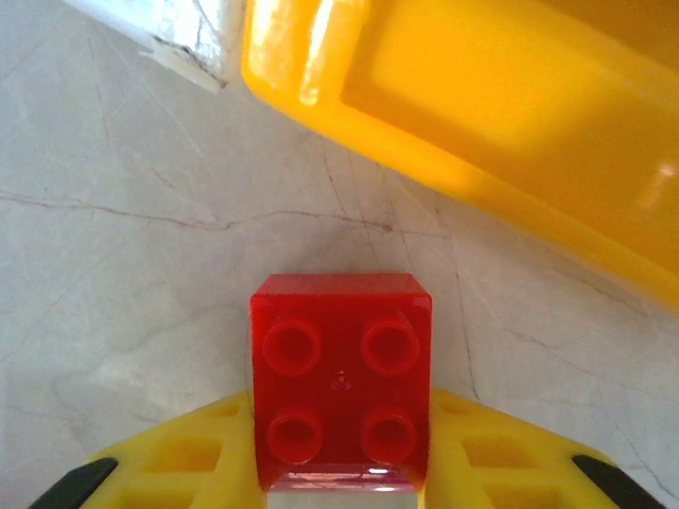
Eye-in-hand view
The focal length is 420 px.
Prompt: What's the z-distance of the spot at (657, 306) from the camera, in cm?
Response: ~9.4 centimeters

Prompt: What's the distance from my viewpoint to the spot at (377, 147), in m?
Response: ~0.059 meters

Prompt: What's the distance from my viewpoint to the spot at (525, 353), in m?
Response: ~0.095 meters

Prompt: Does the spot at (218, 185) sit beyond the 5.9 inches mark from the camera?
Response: nope

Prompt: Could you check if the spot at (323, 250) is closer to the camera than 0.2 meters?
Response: yep

